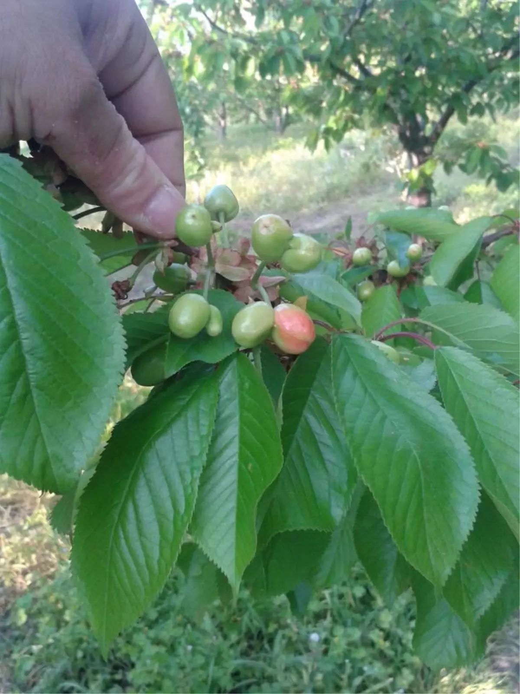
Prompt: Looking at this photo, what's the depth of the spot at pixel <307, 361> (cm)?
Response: Approximately 33.9 centimeters.

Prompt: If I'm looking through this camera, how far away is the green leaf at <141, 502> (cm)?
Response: Approximately 30.8 centimeters.

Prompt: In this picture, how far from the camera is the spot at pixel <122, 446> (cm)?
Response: Approximately 31.4 centimeters.

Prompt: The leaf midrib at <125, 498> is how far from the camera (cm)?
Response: Approximately 30.9 centimeters.

